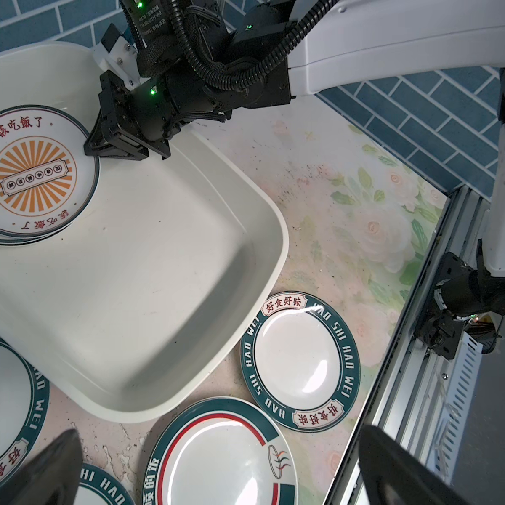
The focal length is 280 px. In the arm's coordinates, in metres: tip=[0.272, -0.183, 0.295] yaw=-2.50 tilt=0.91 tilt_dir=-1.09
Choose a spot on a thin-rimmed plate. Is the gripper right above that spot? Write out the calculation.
Thin-rimmed plate: pixel (219, 456)
Spot straight below the gripper: (167, 422)
Offset right in the picture ~ 0.067 m
Offset up in the picture ~ -0.036 m
Picture right, in the arm's axes = (cos(yaw), sin(yaw)) = (cos(-2.50), sin(-2.50)) = (-0.801, -0.598)
Picture up, in the arm's axes = (-sin(yaw), cos(yaw)) = (0.598, -0.801)
Move = offset right * picture right + offset up * picture up = 0.067 * (-0.801, -0.598) + (-0.036) * (0.598, -0.801) = (-0.075, -0.011) m
New position = tip + move = (0.272, -0.183) + (-0.075, -0.011) = (0.197, -0.194) m
Distance to move = sqrt((-0.075)**2 + (-0.011)**2) = 0.076 m
Lined up (within 0.02 m)? 0.076 >= 0.02, so no
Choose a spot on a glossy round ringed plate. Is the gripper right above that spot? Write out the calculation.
Glossy round ringed plate: pixel (298, 346)
Spot straight below the gripper: (167, 422)
Offset right in the picture ~ 0.186 m
Offset up in the picture ~ 0.094 m
Picture right, in the arm's axes = (cos(yaw), sin(yaw)) = (cos(-2.50), sin(-2.50)) = (-0.801, -0.598)
Picture up, in the arm's axes = (-sin(yaw), cos(yaw)) = (0.598, -0.801)
Move = offset right * picture right + offset up * picture up = 0.186 * (-0.801, -0.598) + 0.094 * (0.598, -0.801) = (-0.093, -0.187) m
New position = tip + move = (0.272, -0.183) + (-0.093, -0.187) = (0.179, -0.370) m
Distance to move = sqrt((-0.093)**2 + (-0.187)**2) = 0.209 m
Lined up (within 0.02 m)? 0.209 >= 0.02, so no
